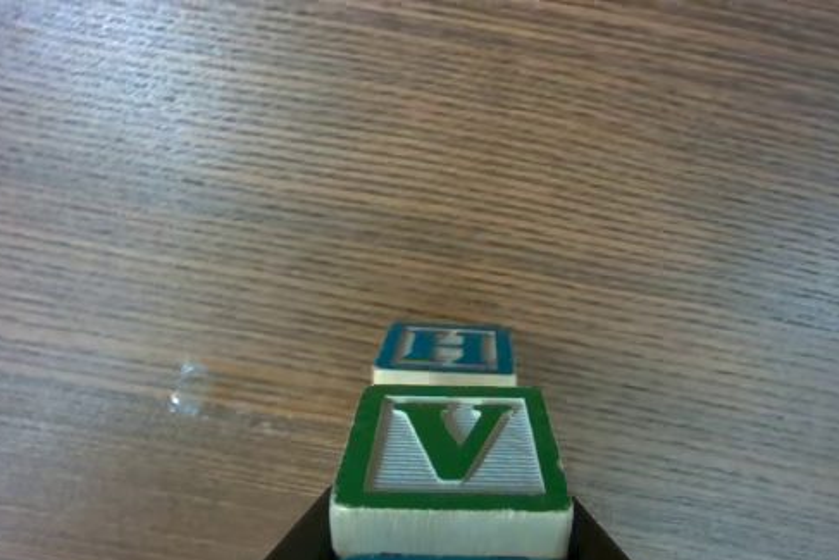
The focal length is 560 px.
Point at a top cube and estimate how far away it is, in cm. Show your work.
Position in the image: (435, 354)
Endpoints: (382, 353), (512, 355)
Size in the image = sqrt((512 - 382)^2 + (355 - 353)^2) = 130 px
Real size: about 2.6 cm
Distance from the camera = focal length * real size / size in the image = 560 * 2.6 / 130 = 11.2 cm
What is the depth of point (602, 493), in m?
0.157
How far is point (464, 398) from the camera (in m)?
0.094
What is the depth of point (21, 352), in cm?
14.8
